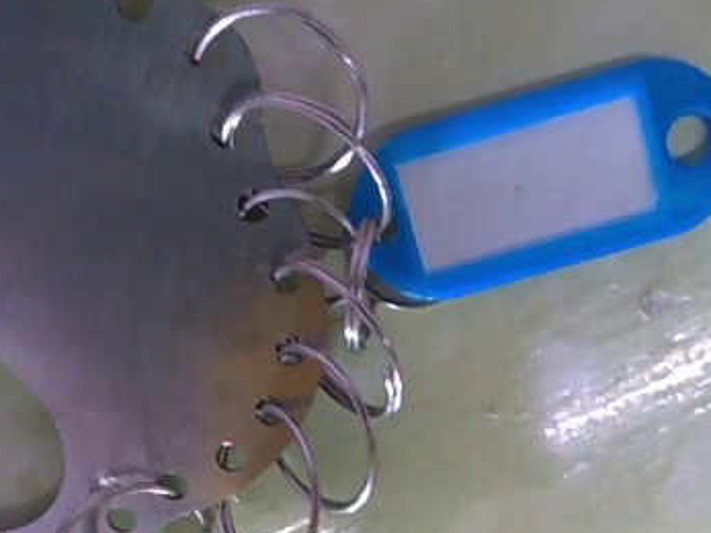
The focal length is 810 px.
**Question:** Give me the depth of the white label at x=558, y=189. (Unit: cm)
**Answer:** Roughly 10.4 centimeters from the viewpoint.

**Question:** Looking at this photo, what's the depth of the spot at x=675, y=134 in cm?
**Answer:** About 10.5 centimeters from the camera.

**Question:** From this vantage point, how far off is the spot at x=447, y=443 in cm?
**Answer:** Roughly 11.2 centimeters.

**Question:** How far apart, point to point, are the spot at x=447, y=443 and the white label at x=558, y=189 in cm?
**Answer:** It's about 3.7 centimeters.

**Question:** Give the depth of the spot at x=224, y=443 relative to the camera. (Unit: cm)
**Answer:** Roughly 11.0 centimeters.

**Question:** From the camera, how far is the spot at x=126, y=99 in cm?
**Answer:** It's roughly 10.0 centimeters from the lens.

